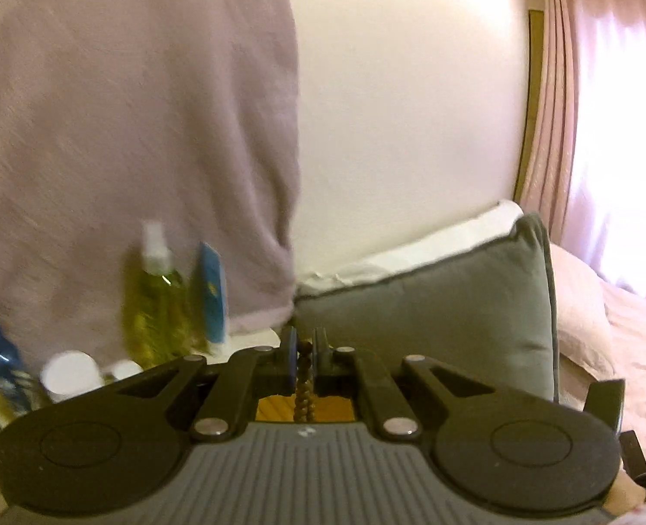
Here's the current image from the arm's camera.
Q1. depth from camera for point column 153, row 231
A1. 268 mm

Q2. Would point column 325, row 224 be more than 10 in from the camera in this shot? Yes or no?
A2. yes

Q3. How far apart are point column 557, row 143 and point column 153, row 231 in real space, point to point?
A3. 2639 mm

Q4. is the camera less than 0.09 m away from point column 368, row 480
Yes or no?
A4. yes

